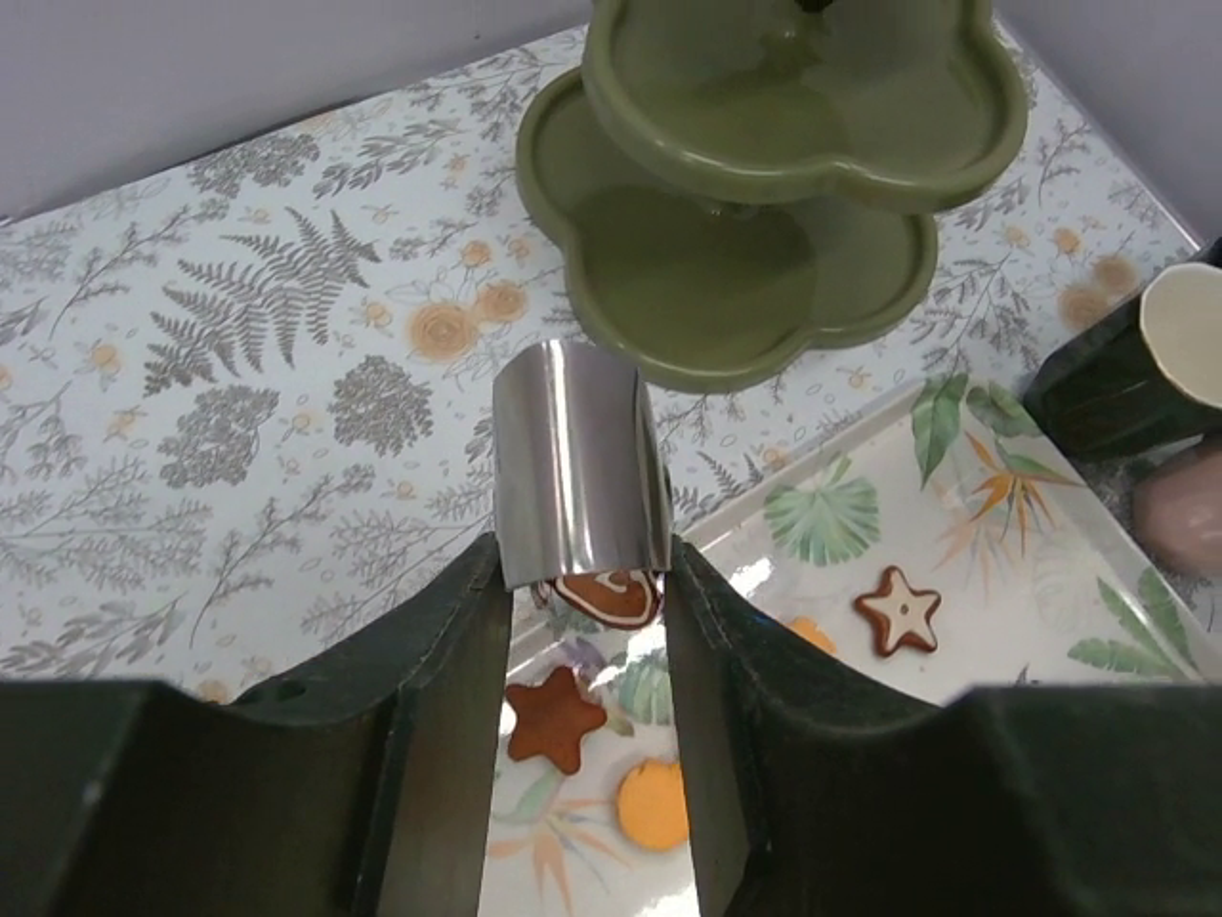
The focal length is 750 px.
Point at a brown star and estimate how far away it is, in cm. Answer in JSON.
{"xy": [554, 711], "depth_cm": 36.9}
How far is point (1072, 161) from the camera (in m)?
0.541
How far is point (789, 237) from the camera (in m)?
0.491
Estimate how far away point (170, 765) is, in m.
0.037
